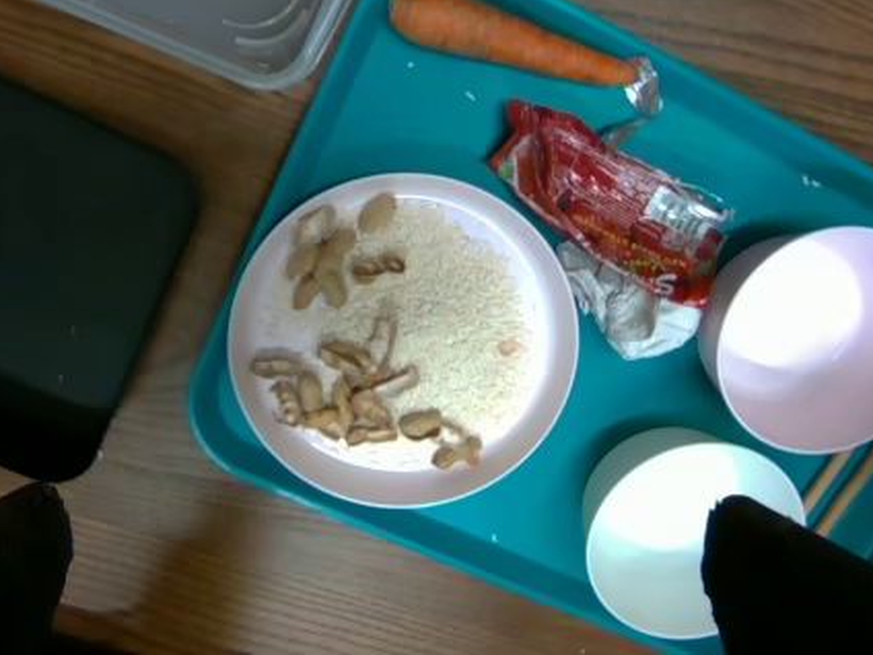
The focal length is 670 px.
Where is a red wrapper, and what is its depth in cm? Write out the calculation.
Position in the image: (618, 204)
Opposite edges: (508, 142), (715, 265)
Span in the image = √((715 − 508)² + (265 − 142)²) = 241 px
True span ≈ 12.1 cm
Distance from the camera = focal length × true span / span in the image = 670 × 12.1 / 241 = 33.6 cm
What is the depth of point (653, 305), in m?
0.345
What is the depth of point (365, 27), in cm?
33.0
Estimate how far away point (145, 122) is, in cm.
34.8
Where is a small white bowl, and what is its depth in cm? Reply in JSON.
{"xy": [664, 478], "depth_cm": 37.6}
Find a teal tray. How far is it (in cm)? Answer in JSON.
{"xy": [402, 116], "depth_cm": 34.9}
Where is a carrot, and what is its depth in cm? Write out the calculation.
Position in the image: (443, 19)
Opposite edges: (392, 5), (637, 71)
Span in the image = √((637 − 392)² + (71 − 5)²) = 254 px
True span ≈ 12.8 cm
Distance from the camera = focal length × true span / span in the image = 670 × 12.8 / 254 = 33.8 cm
